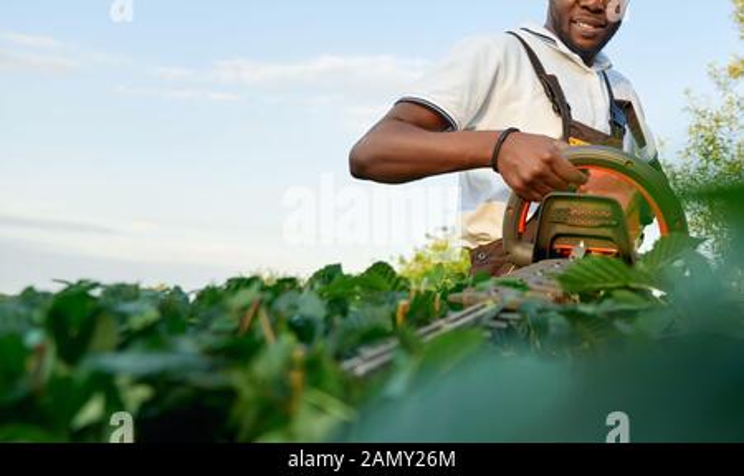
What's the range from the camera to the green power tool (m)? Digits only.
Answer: 2.40
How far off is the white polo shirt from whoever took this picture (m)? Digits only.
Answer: 3.19
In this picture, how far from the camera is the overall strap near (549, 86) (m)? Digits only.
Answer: 3.18
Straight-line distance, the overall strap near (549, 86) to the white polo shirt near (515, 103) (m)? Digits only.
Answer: 0.08
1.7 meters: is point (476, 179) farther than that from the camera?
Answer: Yes.
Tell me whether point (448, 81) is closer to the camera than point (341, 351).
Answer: No.
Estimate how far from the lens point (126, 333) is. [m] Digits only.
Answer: 1.66
